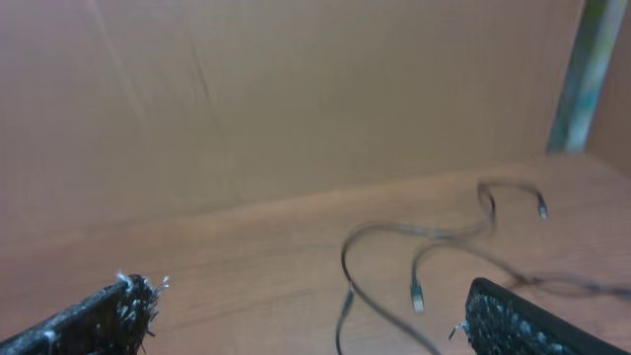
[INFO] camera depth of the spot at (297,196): 70 centimeters.
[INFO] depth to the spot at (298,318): 44 centimeters.
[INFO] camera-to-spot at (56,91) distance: 58 centimeters.
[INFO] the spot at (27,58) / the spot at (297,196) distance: 55 centimeters.
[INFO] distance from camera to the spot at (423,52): 57 centimeters.
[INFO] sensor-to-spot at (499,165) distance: 67 centimeters.
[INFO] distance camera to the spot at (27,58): 55 centimeters.
